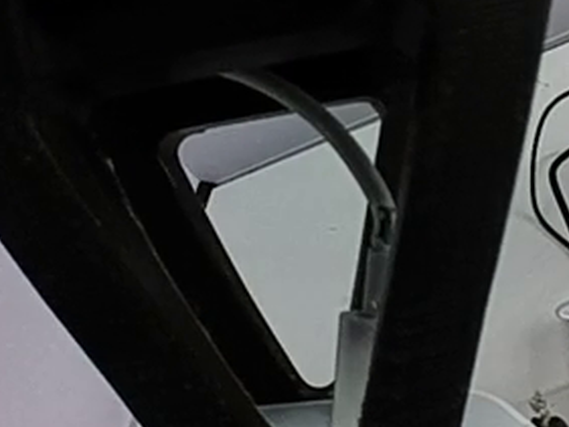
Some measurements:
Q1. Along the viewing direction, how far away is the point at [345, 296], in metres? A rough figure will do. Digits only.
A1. 0.58

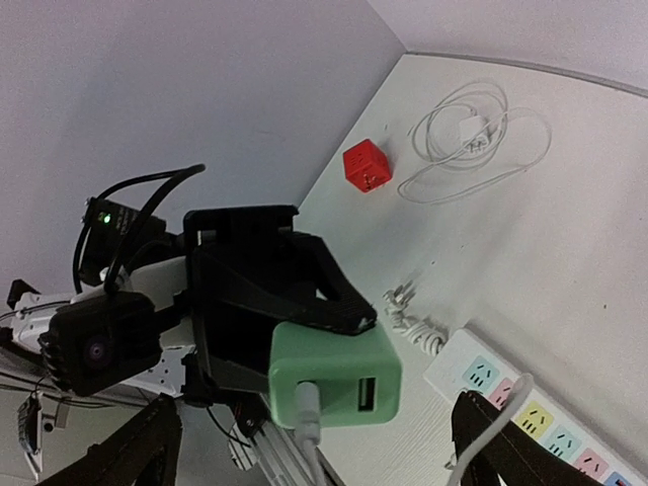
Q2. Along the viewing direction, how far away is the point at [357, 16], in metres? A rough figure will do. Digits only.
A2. 0.62

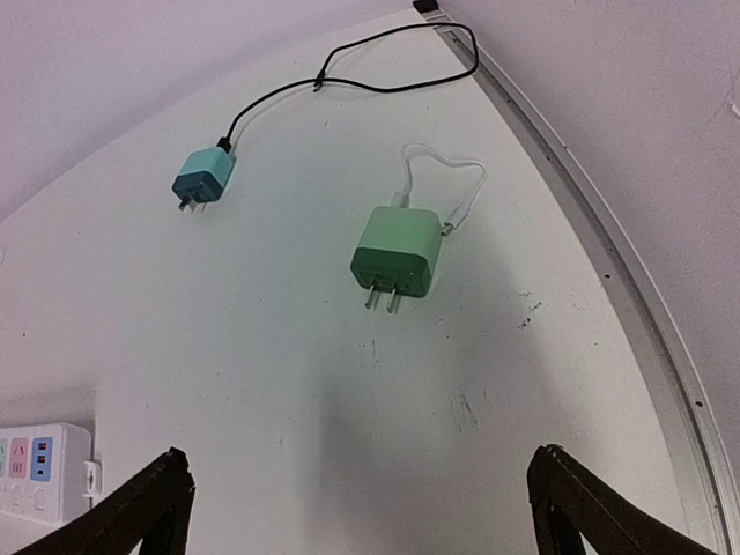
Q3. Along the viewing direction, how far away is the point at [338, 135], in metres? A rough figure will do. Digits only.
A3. 0.32

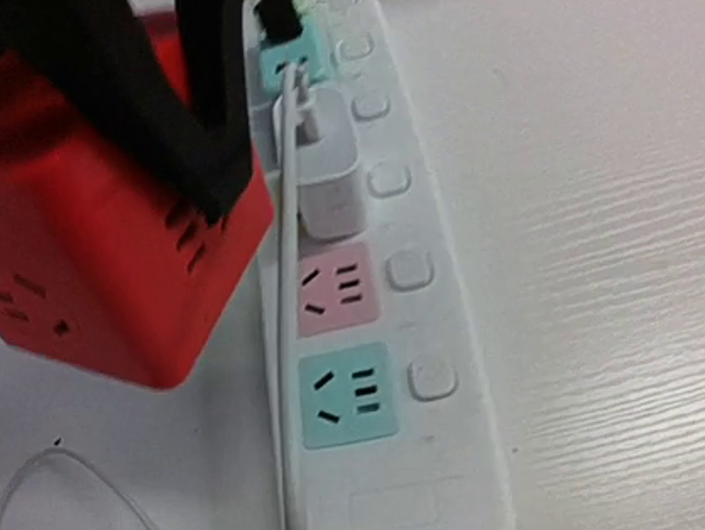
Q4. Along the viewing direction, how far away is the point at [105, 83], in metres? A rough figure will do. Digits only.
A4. 0.07

